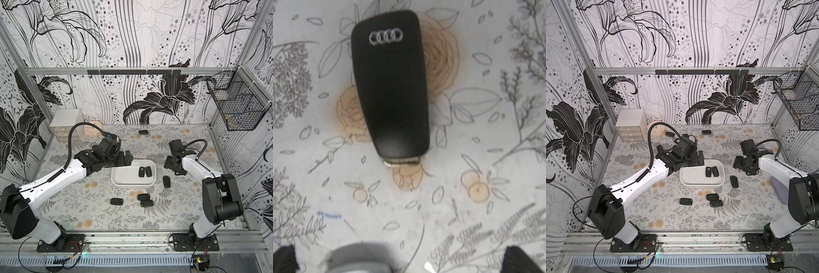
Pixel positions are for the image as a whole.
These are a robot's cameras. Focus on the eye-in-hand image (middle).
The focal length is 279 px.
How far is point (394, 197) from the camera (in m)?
0.153
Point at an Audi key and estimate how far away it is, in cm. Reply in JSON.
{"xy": [389, 87], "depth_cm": 12.9}
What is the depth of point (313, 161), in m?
0.156
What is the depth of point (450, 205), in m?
0.150
